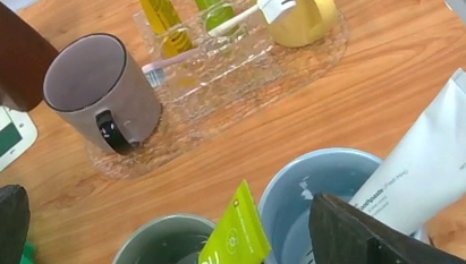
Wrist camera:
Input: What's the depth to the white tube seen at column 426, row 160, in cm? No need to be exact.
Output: 24 cm.
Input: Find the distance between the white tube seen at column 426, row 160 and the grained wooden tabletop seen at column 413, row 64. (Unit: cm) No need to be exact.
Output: 23 cm.
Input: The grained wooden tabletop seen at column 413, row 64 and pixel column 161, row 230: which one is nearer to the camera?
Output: Pixel column 161, row 230.
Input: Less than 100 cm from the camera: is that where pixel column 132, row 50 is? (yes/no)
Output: Yes.
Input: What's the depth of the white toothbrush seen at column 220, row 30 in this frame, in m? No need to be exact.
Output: 0.42 m.
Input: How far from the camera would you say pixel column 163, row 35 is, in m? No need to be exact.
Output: 0.43 m.
